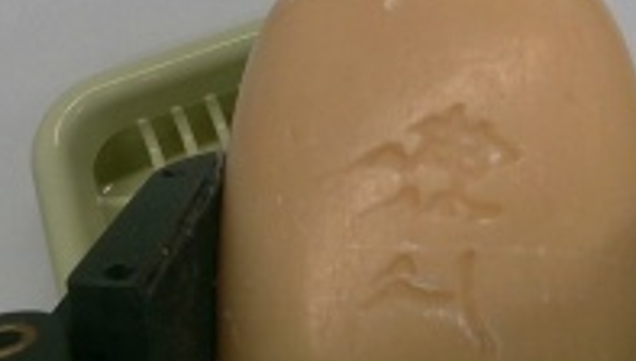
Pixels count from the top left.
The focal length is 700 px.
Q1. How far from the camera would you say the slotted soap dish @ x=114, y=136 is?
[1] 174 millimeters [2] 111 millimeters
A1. 1

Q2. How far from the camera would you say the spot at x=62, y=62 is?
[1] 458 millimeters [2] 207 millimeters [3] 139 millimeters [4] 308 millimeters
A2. 2

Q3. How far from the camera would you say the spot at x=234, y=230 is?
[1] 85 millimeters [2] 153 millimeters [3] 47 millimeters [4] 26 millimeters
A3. 1

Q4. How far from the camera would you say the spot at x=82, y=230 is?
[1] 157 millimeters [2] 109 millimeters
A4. 1

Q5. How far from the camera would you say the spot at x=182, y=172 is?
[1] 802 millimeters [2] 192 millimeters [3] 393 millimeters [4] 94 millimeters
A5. 4

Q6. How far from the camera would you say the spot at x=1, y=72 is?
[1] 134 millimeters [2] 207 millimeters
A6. 2

